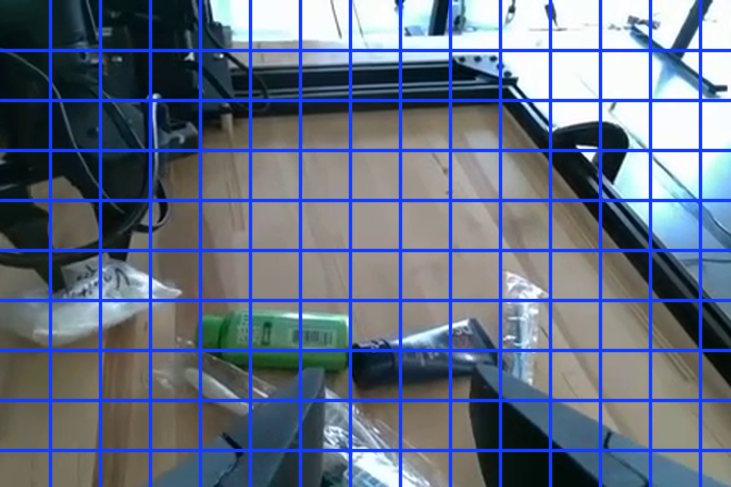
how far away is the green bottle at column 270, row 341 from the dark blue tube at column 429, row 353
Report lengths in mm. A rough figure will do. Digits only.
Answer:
100
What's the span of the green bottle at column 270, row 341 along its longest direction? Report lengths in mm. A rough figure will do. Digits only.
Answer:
97
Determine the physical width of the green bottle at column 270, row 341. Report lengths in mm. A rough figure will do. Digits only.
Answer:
36
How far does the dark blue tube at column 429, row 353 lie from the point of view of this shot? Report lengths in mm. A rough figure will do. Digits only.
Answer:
335
